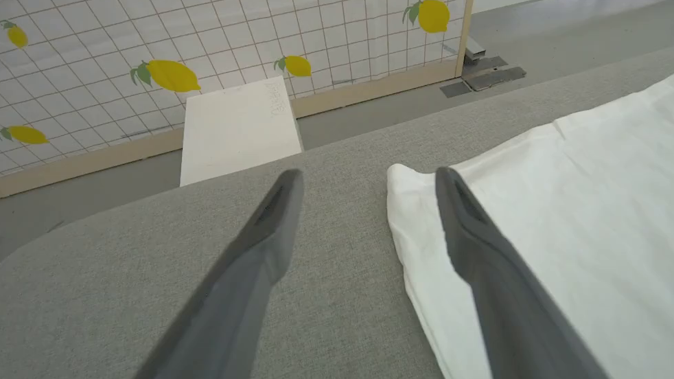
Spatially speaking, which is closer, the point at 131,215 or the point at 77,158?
the point at 131,215

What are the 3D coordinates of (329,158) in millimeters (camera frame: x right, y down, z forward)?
(-7, -29, 317)

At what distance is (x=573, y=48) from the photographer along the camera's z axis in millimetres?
903

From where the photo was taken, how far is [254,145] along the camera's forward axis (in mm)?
647

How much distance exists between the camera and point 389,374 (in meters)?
0.206

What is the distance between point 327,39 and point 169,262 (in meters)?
0.604

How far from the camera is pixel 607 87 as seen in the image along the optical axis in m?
0.320

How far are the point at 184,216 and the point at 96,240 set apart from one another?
79mm

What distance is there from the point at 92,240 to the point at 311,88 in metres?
0.610

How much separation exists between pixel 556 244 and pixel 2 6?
0.847 m

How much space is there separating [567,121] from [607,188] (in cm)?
7.6

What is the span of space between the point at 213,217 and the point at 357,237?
0.413 feet

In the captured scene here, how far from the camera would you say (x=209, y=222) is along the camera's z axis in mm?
293

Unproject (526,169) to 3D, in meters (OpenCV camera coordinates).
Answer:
(0.153, -0.016, 0.264)

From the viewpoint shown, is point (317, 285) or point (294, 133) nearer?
point (317, 285)

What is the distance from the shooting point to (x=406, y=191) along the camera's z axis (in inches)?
10.67

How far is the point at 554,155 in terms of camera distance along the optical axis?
0.269 meters

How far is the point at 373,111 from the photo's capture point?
2.849ft

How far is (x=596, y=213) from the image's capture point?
0.775ft

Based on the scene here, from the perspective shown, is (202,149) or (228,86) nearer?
(202,149)

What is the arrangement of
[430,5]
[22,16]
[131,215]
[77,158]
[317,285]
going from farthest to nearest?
[77,158]
[430,5]
[22,16]
[131,215]
[317,285]

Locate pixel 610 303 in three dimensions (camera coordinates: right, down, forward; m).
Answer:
(0.170, 0.072, 0.203)

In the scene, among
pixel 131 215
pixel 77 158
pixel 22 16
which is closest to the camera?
pixel 131 215
